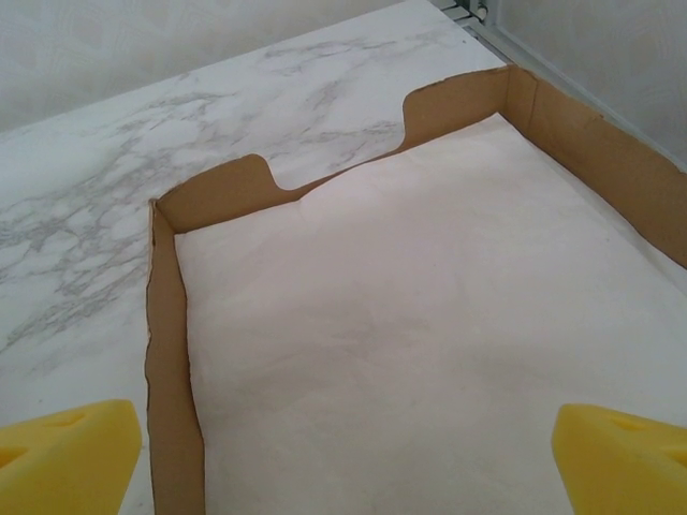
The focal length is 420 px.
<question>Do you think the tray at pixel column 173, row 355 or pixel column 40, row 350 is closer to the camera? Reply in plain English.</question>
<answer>The tray at pixel column 173, row 355 and pixel column 40, row 350 differ in depth, and the closer of them is the tray at pixel column 173, row 355.</answer>
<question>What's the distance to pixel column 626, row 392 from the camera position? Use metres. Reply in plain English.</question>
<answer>Along the camera's viewing axis, pixel column 626, row 392 is 0.145 m out.</answer>
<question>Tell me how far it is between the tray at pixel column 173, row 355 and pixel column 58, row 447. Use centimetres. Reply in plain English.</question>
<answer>The vector from the tray at pixel column 173, row 355 to pixel column 58, row 447 has a length of 10.6 cm.</answer>
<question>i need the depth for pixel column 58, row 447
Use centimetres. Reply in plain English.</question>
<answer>Pixel column 58, row 447 sits 7.0 cm from the camera.</answer>
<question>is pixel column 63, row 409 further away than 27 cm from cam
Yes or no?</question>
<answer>no</answer>
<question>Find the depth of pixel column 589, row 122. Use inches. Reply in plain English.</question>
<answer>The camera is separated from pixel column 589, row 122 by 7.7 in.</answer>
